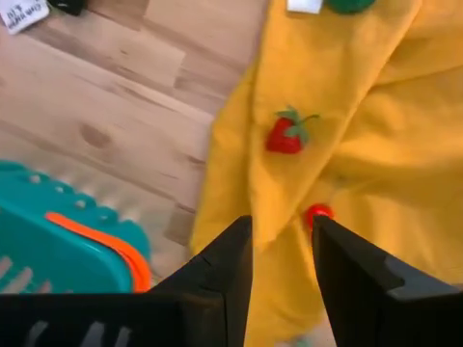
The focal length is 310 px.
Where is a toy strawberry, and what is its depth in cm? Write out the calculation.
Location: (287, 136)
Edges: (283, 153), (298, 114)
Span in the image = sqrt((298 - 283)^2 + (153 - 114)^2) = 42 px
Actual span ≈ 3.4 cm
Distance from the camera = focal length * actual span / span in the image = 310 * 3.4 / 42 = 25.1 cm
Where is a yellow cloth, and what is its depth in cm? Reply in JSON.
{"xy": [380, 68], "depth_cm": 24.9}
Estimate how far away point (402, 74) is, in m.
0.267
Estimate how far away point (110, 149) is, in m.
0.311
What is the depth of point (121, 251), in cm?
22.5
